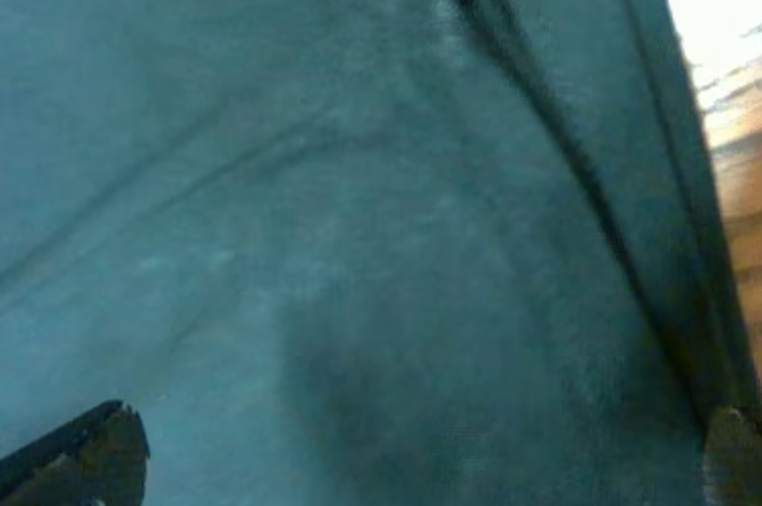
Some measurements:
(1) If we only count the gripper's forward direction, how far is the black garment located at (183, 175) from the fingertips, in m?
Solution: Close to 0.057 metres.
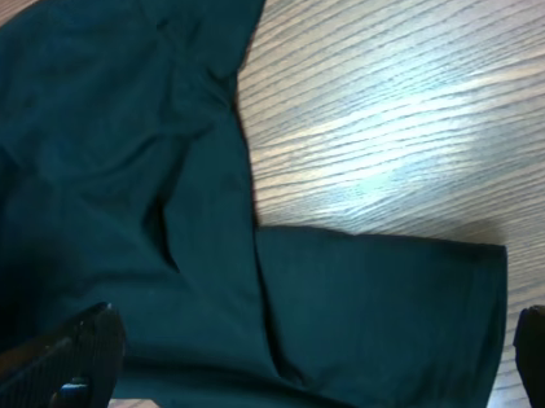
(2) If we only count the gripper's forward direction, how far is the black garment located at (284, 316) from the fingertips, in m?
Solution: Close to 0.202 metres.
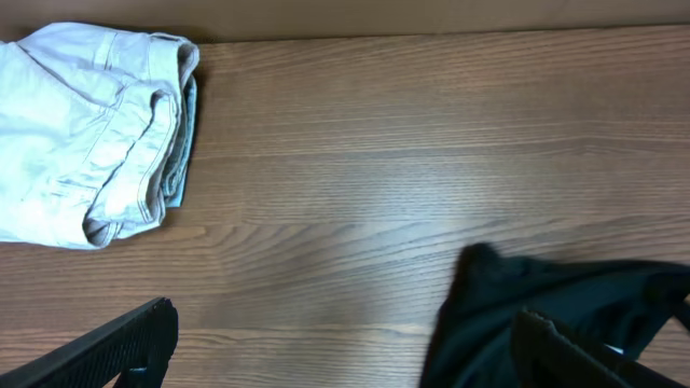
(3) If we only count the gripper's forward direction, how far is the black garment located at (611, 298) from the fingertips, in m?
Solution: Close to 0.227 metres.
